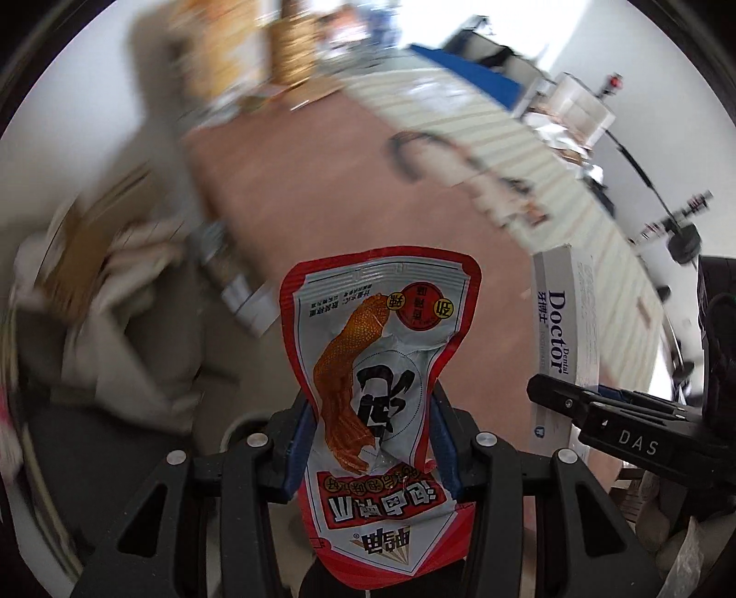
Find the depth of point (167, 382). 520 mm
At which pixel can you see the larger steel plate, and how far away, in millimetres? not found
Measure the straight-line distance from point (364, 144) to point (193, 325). 521 mm
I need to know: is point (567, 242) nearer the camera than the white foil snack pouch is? no
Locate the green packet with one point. green packet not visible
